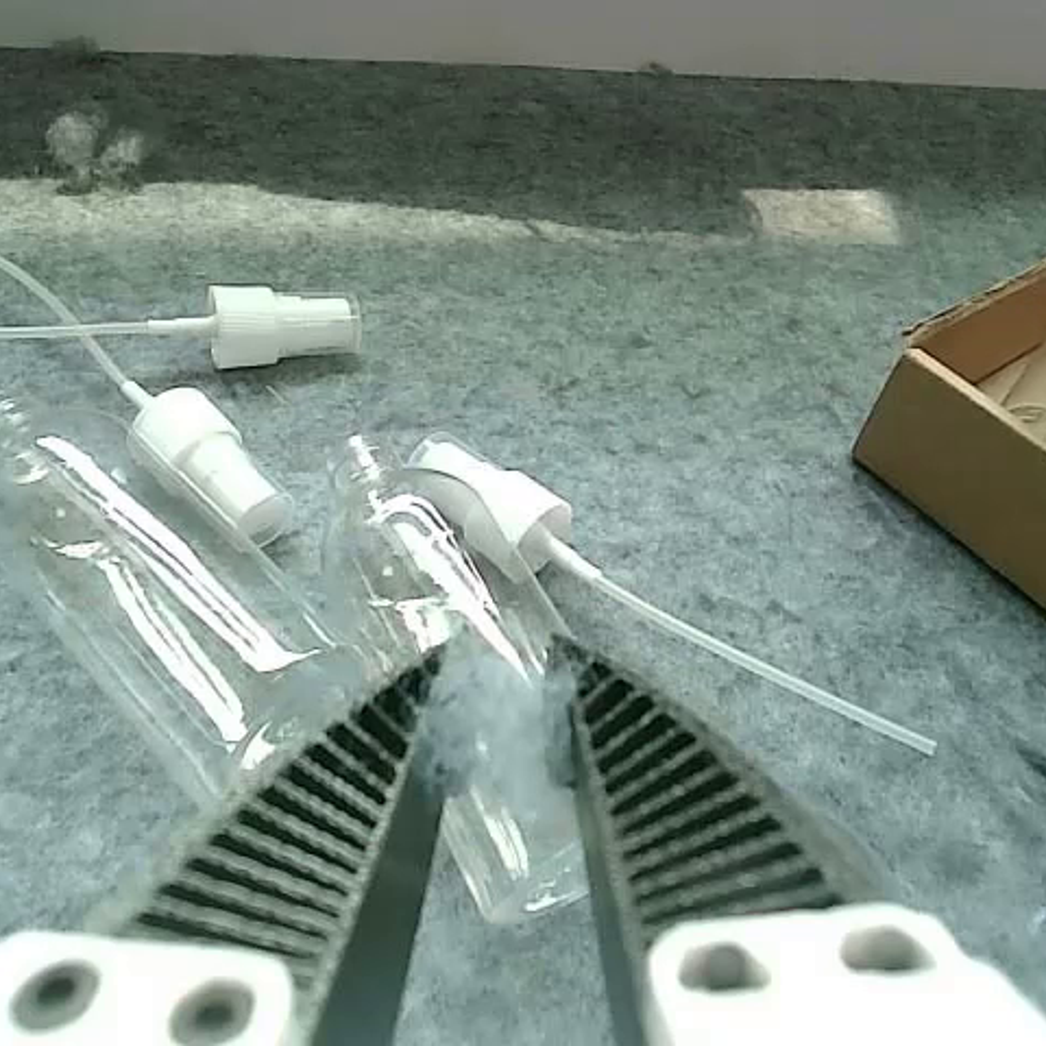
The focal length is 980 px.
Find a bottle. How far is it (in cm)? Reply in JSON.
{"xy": [184, 622], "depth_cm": 22.1}
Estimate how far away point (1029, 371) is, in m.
0.33
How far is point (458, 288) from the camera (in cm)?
32.1
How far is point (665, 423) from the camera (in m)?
0.29
